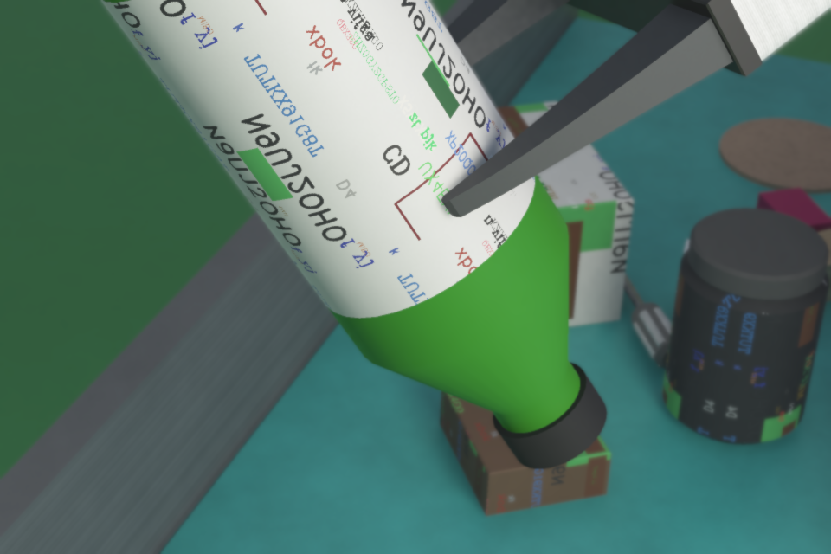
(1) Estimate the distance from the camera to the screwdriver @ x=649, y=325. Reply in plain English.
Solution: From the lens, the screwdriver @ x=649, y=325 is about 37.6 inches away.
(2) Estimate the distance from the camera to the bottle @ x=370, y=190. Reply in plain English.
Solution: From the lens, the bottle @ x=370, y=190 is about 15.4 inches away.
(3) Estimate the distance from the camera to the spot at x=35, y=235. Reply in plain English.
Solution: From the lens, the spot at x=35, y=235 is about 93.6 inches away.
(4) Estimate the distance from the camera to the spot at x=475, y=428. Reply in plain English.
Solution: From the lens, the spot at x=475, y=428 is about 33.5 inches away.
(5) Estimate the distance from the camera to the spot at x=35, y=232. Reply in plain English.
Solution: From the lens, the spot at x=35, y=232 is about 93.9 inches away.
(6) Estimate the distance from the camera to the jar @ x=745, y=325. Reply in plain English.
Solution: From the lens, the jar @ x=745, y=325 is about 33.2 inches away.
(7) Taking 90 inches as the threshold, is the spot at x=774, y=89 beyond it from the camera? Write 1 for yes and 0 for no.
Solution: 0
